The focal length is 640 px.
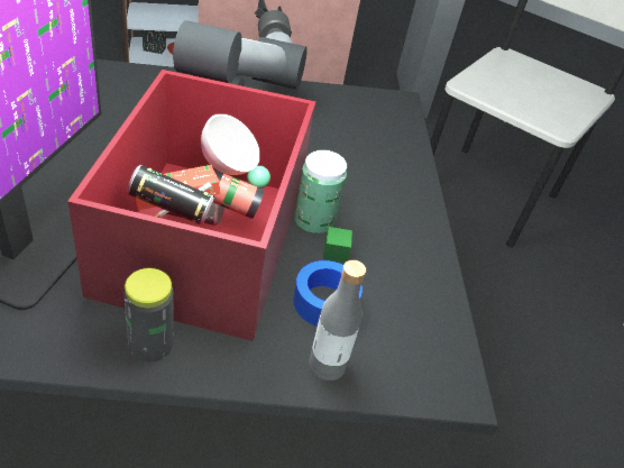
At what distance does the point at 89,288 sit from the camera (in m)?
1.044

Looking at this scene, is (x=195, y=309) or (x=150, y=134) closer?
(x=195, y=309)

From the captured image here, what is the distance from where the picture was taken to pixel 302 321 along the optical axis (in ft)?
3.608

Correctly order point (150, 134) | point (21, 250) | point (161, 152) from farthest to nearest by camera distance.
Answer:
1. point (161, 152)
2. point (150, 134)
3. point (21, 250)

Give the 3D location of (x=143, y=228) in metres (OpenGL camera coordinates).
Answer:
(-0.247, 0.008, -0.921)

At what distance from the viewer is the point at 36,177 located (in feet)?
4.125

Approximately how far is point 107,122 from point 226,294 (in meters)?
0.646

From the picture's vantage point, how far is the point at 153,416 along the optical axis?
64.17 inches

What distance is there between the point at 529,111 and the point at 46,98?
1.549 meters

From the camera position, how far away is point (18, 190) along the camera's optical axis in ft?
3.385

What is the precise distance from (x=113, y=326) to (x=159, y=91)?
1.474 feet

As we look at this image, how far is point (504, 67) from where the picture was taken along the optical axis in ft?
7.431

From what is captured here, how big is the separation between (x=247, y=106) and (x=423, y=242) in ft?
1.430

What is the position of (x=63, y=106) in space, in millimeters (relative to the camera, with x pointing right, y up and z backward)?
(-423, 218, -1060)

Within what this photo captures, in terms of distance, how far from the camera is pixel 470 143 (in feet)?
8.678

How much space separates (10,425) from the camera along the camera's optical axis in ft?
5.082

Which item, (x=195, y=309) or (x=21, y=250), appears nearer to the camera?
(x=195, y=309)
